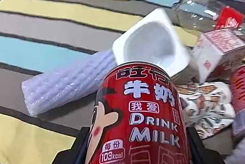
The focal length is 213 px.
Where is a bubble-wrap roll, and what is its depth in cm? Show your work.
Location: (69, 83)
Edges: (64, 66), (77, 99)
Size in the image = √((77 − 64)² + (99 − 66)²) = 35 px
True size ≈ 3.0 cm
Depth = focal length × true size ÷ size in the image = 213 × 3.0 ÷ 35 = 18.3 cm
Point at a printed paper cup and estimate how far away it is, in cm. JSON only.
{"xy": [206, 107], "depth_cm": 17.0}
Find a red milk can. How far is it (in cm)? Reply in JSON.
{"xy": [145, 138], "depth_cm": 8.2}
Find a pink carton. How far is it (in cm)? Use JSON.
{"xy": [218, 52], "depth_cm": 20.2}
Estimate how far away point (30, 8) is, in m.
0.276
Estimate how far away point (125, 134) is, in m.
0.084
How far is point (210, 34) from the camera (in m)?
0.215
